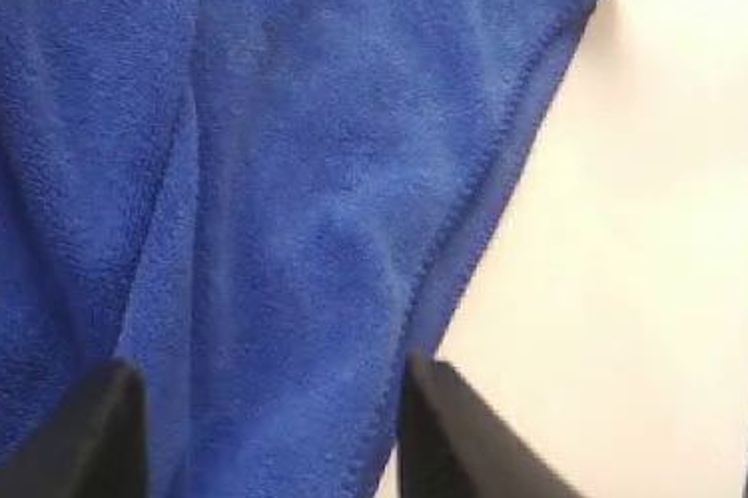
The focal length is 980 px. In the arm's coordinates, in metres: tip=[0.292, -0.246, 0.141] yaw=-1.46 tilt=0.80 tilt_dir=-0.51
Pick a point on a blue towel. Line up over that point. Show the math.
Blue towel: pixel (50, 54)
Going straight down, the gripper lands at: (2, 433)
Gap right in the image: about 0.005 m
Gap up in the image: about 0.087 m
Image right, in the arm's axes = (cos(yaw), sin(yaw)) = (cos(-1.46), sin(-1.46)) = (0.111, -0.994)
Image up, in the arm's axes = (-sin(yaw), cos(yaw)) = (0.994, 0.111)
Move = gap right * image right + gap up * image up = 0.005 * (0.111, -0.994) + 0.087 * (0.994, 0.111) = (0.087, 0.005) m
Goal = tip + move = (0.292, -0.246) + (0.087, 0.005) = (0.379, -0.241) m
Distance to move = sqrt(0.087^2 + 0.005^2) = 0.087 m
Lined up already (within 0.02 m)? 0.087 >= 0.02, so no
